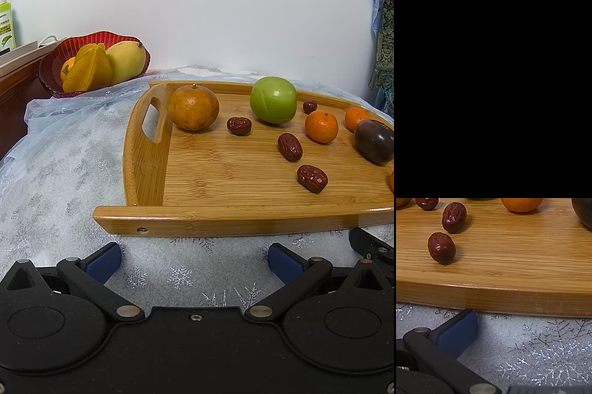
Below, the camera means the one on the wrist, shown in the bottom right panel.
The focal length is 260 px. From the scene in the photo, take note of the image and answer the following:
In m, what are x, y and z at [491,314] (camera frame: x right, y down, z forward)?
(-0.002, 0.012, 0.169)

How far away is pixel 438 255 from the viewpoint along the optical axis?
188mm

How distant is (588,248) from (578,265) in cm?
2.4

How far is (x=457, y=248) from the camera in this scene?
0.211 metres

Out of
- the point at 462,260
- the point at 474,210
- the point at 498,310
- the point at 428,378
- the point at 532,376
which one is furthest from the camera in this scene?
the point at 474,210

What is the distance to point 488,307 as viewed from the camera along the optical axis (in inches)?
6.35

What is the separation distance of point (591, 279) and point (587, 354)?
0.055 m

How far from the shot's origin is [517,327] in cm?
16.1

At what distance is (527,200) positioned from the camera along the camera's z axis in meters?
0.223

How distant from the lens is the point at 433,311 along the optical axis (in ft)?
0.584

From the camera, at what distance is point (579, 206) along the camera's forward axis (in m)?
0.195

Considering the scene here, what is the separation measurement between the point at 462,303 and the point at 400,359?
80mm

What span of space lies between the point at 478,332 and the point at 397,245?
120 mm

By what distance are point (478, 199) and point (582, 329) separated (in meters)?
0.190

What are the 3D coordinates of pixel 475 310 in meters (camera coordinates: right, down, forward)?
(-0.012, 0.009, 0.168)

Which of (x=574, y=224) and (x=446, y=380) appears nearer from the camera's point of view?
(x=446, y=380)

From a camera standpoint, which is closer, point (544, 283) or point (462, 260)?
point (544, 283)

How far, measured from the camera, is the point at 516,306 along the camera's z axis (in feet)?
0.507

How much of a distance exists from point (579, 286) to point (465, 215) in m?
0.131

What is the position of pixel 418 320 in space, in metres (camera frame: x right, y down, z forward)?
(-0.053, 0.018, 0.175)

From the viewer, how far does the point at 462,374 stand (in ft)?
0.234

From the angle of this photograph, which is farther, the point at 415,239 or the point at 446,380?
the point at 415,239

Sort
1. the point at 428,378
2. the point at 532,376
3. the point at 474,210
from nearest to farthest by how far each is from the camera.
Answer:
the point at 428,378, the point at 532,376, the point at 474,210
